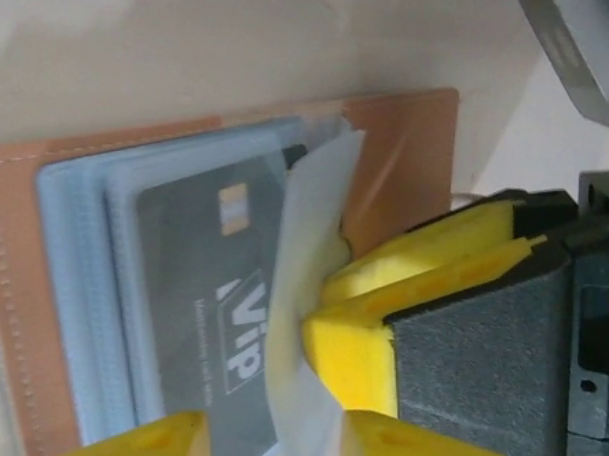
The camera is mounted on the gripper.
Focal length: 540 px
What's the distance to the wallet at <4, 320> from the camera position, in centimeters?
Around 10.4 centimeters.

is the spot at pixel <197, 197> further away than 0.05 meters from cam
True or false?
true

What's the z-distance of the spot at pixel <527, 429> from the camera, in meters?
Maybe 0.116 meters.

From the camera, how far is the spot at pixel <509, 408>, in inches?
4.5 inches or so.

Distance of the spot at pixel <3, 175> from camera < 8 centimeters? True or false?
false

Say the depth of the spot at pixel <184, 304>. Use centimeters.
Somewhere near 12.4 centimeters.

